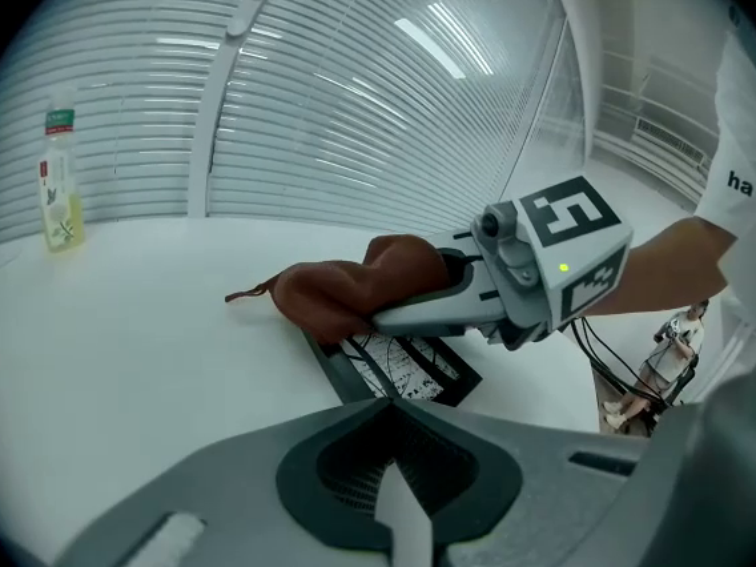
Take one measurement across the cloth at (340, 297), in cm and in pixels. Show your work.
Actual span ≈ 6.1 cm
Edge pixels: (328, 260), (352, 334)
Apparent span = √((352 − 328)² + (334 − 260)²) = 78 px
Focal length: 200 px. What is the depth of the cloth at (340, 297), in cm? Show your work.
Distance = focal length × actual span / apparent span = 200 × 6.1 / 78 = 15.6 cm
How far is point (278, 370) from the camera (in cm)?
12.3
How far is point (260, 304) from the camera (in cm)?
16.6
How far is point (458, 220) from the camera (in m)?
0.75
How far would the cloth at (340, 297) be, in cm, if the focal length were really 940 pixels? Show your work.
Distance = focal length × actual span / apparent span = 940 × 6.1 / 78 = 73.5 cm
